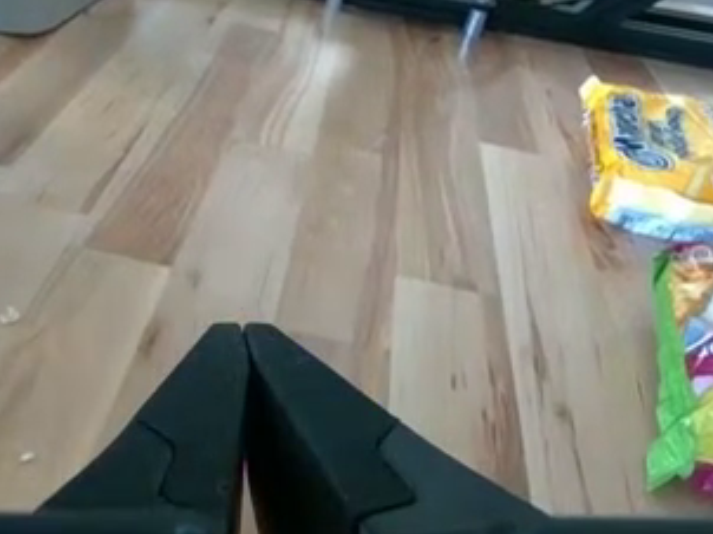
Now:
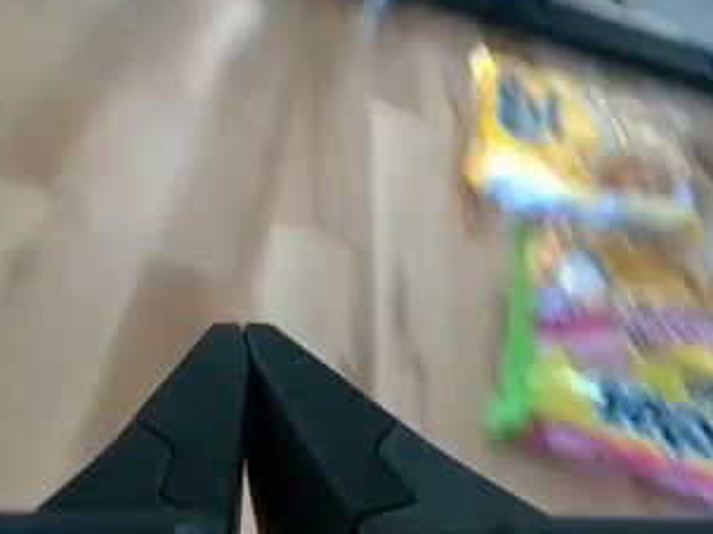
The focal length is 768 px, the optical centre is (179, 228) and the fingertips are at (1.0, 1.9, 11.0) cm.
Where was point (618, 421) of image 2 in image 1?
out of view
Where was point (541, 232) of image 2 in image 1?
[681, 261]
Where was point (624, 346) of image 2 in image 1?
out of view
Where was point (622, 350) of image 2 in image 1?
out of view
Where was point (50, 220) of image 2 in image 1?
[173, 293]
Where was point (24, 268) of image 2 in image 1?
[152, 341]
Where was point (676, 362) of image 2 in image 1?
out of view
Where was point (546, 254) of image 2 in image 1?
[690, 284]
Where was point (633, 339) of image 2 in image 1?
out of view
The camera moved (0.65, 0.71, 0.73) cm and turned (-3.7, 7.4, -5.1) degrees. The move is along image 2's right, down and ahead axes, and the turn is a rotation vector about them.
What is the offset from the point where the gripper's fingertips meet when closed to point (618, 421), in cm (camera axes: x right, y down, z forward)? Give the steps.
In image 1: out of view, so can't triangulate
Depth ≈ 24.2 cm
Right of the camera ≈ 14.0 cm
Down from the camera ≈ 6.1 cm
Offset = (right, down, depth) − fingertips = (14.0, 6.1, 24.2) − (1.0, 1.9, 11.0) = (13.0, 4.2, 13.2) cm
Would closing now pinch that exact spot? no
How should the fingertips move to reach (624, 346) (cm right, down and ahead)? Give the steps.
In image 1: out of view, so can't triangulate
Depth ≈ 25.6 cm
Right of the camera ≈ 15.0 cm
Down from the camera ≈ 4.0 cm
Offset = (right, down, depth) − fingertips = (15.0, 4.0, 25.6) − (1.0, 1.9, 11.0) = (14.0, 2.1, 14.6) cm
Would closing now pinch that exact spot? no
